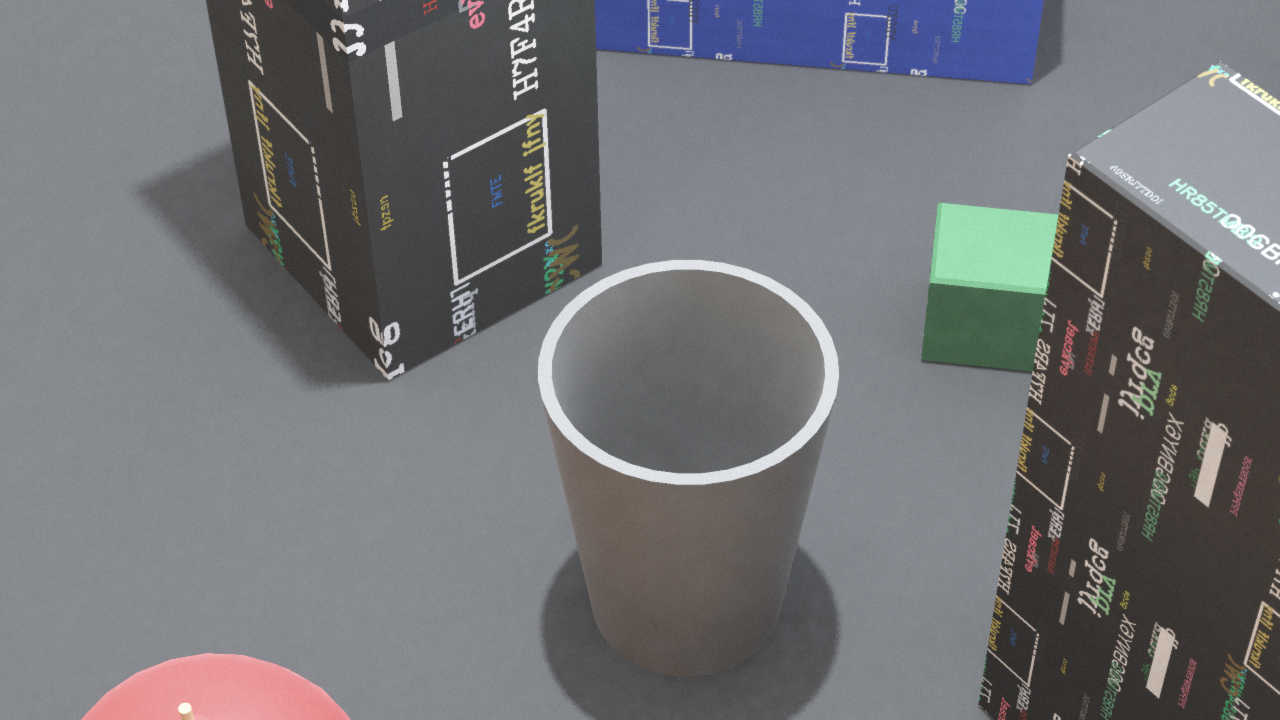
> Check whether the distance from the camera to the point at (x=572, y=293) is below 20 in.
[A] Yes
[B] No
B
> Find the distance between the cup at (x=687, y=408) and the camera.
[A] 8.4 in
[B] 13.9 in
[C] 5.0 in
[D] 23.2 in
D
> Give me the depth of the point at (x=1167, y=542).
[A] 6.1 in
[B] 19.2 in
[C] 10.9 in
B
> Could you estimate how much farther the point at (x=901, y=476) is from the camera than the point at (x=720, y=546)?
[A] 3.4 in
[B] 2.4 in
A
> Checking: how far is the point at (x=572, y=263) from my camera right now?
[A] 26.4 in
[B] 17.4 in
A
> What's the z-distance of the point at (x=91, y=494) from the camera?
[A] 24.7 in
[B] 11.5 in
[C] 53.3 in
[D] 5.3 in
A
